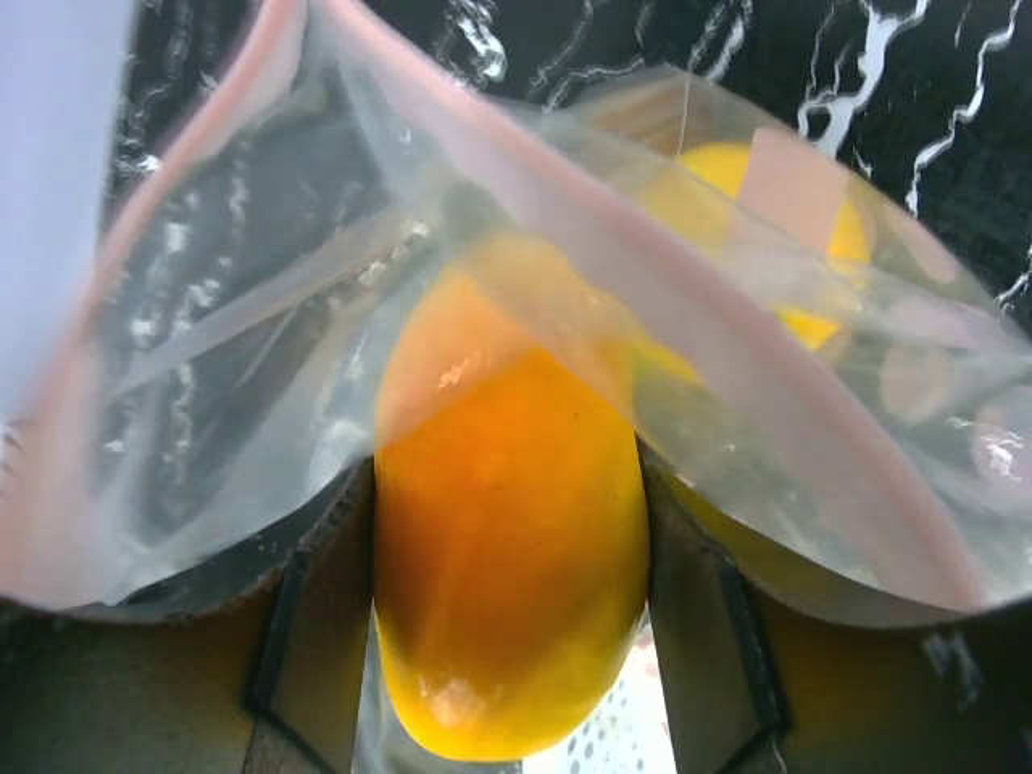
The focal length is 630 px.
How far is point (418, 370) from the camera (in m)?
0.126
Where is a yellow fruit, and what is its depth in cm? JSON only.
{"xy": [510, 560], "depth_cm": 11.1}
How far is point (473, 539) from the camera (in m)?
0.111
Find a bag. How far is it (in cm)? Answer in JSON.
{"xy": [786, 386], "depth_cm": 19.5}
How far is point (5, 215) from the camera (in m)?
0.442
